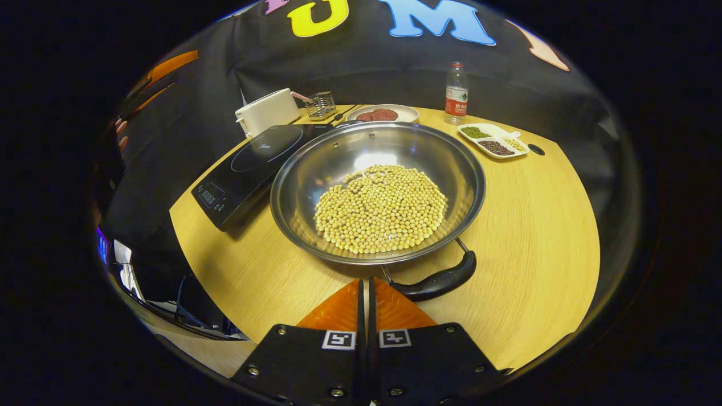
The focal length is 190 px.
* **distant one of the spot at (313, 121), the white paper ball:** no white paper ball visible
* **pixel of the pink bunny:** not in frame
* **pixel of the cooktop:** (247, 168)
